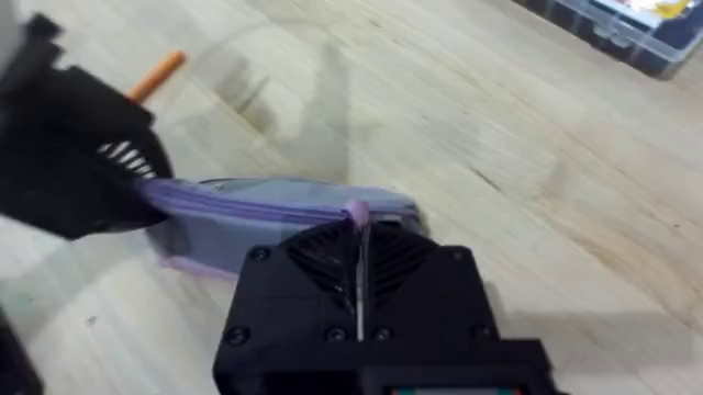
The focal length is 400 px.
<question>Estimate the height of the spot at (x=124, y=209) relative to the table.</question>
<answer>approximately 10.9 cm</answer>
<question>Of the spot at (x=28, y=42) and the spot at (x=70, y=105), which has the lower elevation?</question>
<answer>the spot at (x=70, y=105)</answer>
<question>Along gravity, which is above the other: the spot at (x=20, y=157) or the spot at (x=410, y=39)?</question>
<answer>the spot at (x=20, y=157)</answer>
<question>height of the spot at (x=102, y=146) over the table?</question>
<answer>approximately 12.3 cm</answer>
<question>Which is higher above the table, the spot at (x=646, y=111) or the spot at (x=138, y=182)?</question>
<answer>the spot at (x=138, y=182)</answer>
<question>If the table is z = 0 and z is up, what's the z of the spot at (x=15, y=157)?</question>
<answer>approximately 17.4 cm</answer>
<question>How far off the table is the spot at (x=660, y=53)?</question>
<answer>approximately 2.3 cm</answer>
